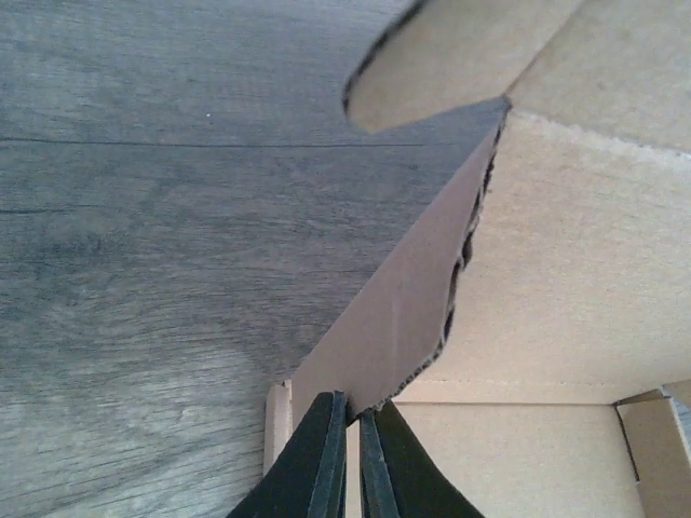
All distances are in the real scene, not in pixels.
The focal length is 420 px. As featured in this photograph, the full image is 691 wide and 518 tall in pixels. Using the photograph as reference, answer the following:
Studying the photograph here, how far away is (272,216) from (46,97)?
0.363 ft

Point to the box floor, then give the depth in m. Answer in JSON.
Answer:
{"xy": [518, 454], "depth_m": 0.211}

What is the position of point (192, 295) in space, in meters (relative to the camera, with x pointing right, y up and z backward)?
(-0.068, -0.014, -0.183)

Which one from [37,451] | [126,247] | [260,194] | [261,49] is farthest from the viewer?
[261,49]

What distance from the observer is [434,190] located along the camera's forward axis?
0.797 feet

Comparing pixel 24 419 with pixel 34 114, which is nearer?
pixel 24 419

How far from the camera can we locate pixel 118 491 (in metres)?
0.155

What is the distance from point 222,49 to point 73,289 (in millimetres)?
141

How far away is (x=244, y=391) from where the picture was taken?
18.0 centimetres

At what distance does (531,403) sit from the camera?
21.8 cm

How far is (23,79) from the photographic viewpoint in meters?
0.183

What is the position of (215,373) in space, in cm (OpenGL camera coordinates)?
(-5.7, -4.7, -17.7)

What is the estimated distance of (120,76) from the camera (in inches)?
7.82

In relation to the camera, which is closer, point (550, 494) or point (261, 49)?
point (550, 494)

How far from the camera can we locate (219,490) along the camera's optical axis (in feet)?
0.546

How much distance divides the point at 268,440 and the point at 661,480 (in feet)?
0.661

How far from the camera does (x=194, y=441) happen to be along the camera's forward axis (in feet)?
0.551

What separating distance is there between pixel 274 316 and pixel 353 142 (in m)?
0.105
